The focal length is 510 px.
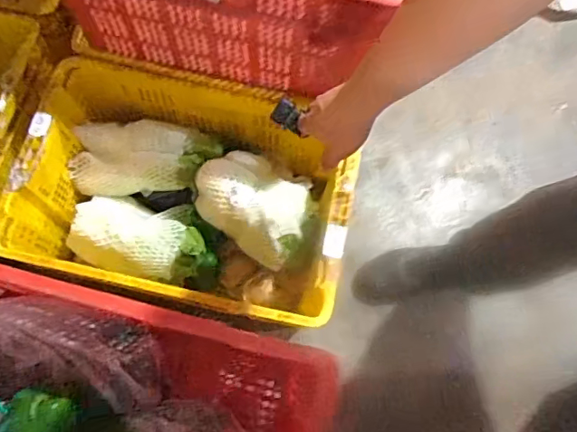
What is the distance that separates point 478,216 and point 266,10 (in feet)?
2.31

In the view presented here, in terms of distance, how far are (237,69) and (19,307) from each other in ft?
1.73

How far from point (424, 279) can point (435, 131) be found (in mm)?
369

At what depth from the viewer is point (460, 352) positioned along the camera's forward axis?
3.788 feet

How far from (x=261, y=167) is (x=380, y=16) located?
42.0 centimetres

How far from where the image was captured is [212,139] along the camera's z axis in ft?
3.44

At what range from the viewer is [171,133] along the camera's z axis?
1044 mm

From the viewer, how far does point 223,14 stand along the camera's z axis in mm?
796

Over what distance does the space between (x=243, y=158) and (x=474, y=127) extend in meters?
0.61

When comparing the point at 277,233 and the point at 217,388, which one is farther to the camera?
the point at 277,233

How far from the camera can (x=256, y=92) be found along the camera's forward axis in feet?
3.10

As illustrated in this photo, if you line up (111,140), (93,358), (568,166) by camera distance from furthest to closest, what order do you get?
(568,166) > (111,140) > (93,358)

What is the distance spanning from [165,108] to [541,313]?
3.043 feet

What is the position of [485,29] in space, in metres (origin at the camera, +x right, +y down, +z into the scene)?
(0.168, -0.159, 0.432)

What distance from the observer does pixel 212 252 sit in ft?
3.39

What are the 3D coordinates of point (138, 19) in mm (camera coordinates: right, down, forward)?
(-256, -334, 864)

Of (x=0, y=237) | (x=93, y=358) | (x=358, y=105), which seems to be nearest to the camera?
(x=358, y=105)

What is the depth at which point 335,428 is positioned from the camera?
108.2cm

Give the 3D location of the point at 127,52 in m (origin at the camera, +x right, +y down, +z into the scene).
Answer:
(-0.307, -0.310, 0.968)

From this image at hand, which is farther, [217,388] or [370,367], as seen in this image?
[370,367]

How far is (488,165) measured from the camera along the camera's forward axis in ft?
4.05

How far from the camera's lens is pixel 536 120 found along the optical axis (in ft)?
4.14
